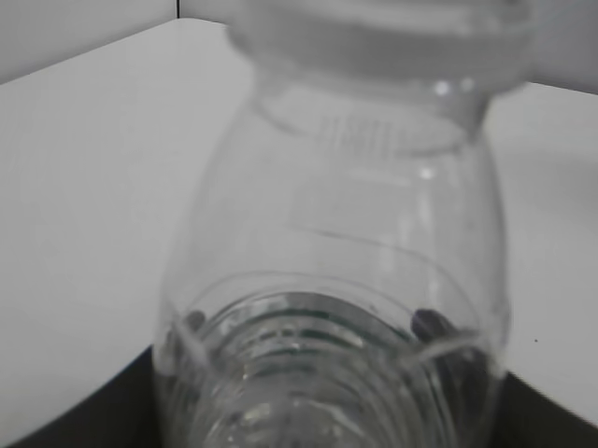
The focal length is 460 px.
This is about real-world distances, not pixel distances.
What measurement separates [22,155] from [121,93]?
0.370 feet

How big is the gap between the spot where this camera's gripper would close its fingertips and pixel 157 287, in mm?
125

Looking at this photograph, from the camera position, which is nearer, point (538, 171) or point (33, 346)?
point (33, 346)

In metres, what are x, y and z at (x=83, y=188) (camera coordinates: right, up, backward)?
(-0.128, 0.014, -0.271)

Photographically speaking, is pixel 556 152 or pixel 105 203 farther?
pixel 556 152

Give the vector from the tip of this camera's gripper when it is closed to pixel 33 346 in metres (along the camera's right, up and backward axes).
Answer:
(-0.109, -0.022, -0.065)

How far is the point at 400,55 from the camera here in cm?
44.4

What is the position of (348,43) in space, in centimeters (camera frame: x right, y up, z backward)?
(4.5, 16.1, -44.0)

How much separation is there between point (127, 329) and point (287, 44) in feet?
1.101

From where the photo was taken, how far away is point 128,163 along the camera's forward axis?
30.0cm

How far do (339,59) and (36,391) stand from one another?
0.368 m

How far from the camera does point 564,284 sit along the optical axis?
0.243m

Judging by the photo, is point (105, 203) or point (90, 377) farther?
point (105, 203)

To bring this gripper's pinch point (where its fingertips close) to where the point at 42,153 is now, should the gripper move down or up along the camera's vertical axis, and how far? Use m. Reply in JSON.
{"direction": "up", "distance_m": 0.069}

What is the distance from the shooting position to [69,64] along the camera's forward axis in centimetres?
40.3

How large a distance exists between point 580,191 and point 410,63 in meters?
0.197

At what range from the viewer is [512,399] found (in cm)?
7.8

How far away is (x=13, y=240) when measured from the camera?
229 millimetres

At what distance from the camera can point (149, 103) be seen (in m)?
0.373

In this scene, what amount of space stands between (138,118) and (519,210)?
27.7 cm

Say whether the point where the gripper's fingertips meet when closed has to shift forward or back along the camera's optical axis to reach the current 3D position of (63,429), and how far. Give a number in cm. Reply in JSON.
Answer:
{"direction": "back", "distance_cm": 5.0}

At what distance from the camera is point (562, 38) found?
0.493m

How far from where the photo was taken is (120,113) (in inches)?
13.83

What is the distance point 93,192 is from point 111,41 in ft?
0.970

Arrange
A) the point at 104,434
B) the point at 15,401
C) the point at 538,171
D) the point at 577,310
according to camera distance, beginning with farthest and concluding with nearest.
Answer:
the point at 538,171, the point at 577,310, the point at 15,401, the point at 104,434

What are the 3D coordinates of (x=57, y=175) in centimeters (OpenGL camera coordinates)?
(-14.6, 2.2, -27.7)

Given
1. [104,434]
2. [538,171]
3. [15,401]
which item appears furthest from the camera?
[538,171]
